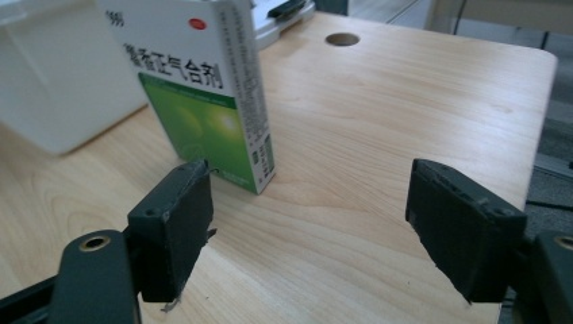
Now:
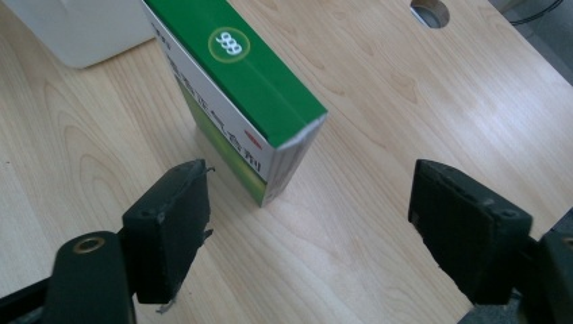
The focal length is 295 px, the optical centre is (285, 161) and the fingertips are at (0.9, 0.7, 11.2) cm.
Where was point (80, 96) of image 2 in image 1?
[65, 172]
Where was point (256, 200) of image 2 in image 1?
[251, 191]
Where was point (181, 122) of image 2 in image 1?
[162, 160]
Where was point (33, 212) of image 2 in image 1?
[16, 280]
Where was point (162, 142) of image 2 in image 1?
[147, 179]
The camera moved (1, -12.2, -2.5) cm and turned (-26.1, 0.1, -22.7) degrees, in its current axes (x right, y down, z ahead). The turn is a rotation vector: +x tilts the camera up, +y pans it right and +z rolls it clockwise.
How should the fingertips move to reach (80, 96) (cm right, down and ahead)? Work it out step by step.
In image 1: (65, 172)
Lens distortion: small
Corrected for the turn = (65, 172) rotated by (26.1, -0.1, 22.7) degrees = (71, -74)
Disparity in y = -74 - 96 = -170 px
Pixels from centre = -74 - 161 = -235 px
Depth = (focal length * move down - pixels from centre * move ahead) / disparity = (295 * (-12.2) - (-235) * (-2.5)) / (-170) = (-3599 - 587.5) / (-170) = -4186.5 / (-170) = 24.6 cm
Right of the camera ~ -17.3 cm
Down from the camera ~ -5.5 cm
From the fingertips = (right, down, depth) - fingertips = (-17.3, -5.5, 24.6) - (0.9, 0.7, 11.2) = (-18.2, -6.2, 13.4) cm
Between the fingers? no
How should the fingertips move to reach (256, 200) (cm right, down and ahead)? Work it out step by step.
In image 1: (251, 191)
Lens distortion: small
Corrected for the turn = (251, 191) rotated by (26.1, -0.1, 22.7) degrees = (266, 38)
Disparity in y = 38 - 200 = -162 px
Pixels from centre = 38 - 161 = -123 px
Depth = (focal length * move down - pixels from centre * move ahead) / disparity = (295 * (-12.2) - (-123) * (-2.5)) / (-162) = (-3599 - 307.5) / (-162) = -3906.5 / (-162) = 24.1 cm
Right of the camera = (x - centre x) * depth / focal length = (256 - 285) * 24.1 / 295 = -2.4 cm
Down from the camera = (y - centre y) * depth / focal length = (200 - 161) * 24.1 / 295 = 3.2 cm
From the fingertips = (right, down, depth) - fingertips = (-2.4, 3.2, 24.1) - (0.9, 0.7, 11.2) = (-3.3, 2.5, 12.9) cm
Between the fingers? no
